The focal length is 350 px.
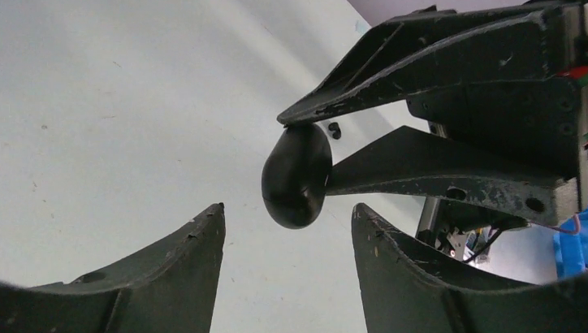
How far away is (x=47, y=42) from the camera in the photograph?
350 mm

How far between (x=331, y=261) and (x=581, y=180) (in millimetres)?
338

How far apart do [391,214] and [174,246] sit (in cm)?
48.8

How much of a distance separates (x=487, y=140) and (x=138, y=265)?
161mm

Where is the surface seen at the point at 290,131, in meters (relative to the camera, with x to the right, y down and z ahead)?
(-0.002, -0.018, 0.178)

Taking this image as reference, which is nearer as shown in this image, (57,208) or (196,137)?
(57,208)

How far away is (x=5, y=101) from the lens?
311 mm

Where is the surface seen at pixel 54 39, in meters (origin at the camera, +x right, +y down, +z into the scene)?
(-0.248, -0.131, 0.355)

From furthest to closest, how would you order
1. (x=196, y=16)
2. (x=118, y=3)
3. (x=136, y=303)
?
(x=196, y=16) → (x=118, y=3) → (x=136, y=303)

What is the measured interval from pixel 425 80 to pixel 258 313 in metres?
0.31

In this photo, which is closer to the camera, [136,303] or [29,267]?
[136,303]

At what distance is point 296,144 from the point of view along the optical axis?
0.553 feet

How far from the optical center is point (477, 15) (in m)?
0.14

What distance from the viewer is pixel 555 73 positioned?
0.12 m

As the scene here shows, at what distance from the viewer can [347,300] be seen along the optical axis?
0.44m

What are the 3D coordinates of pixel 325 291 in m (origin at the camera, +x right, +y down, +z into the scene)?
(0.038, 0.152, 0.427)

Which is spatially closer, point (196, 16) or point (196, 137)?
point (196, 137)

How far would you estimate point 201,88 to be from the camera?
43.2 cm

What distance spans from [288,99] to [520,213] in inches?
15.43

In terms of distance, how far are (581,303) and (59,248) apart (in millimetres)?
351

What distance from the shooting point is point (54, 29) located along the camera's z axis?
35.9cm

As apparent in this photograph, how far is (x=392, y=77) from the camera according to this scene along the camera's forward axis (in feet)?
0.51

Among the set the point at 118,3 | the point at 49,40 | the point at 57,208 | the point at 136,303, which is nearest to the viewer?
the point at 136,303
